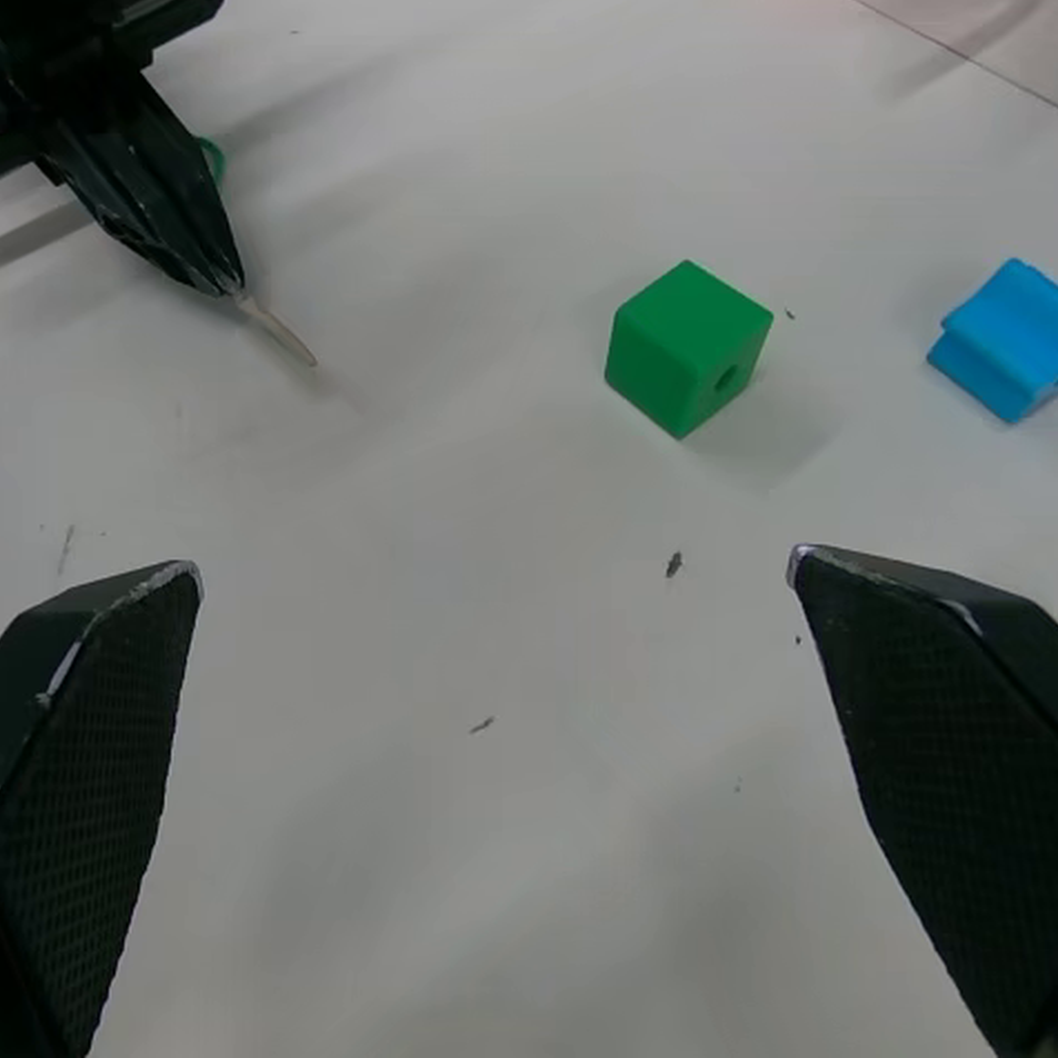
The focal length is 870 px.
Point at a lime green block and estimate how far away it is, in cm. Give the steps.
Pixel: (687, 341)
Edges: (637, 405), (729, 287)
Span in the image = sqrt((729 - 637)**2 + (405 - 287)**2) = 150 px
Real span ~ 3.8 cm
Distance = focal length * real span / span in the image = 870 * 3.8 / 150 = 22.0 cm
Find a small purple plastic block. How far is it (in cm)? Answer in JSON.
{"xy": [1019, 341], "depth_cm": 22.6}
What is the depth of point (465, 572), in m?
0.214
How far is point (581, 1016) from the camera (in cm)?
14.6
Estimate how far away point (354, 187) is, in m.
0.296
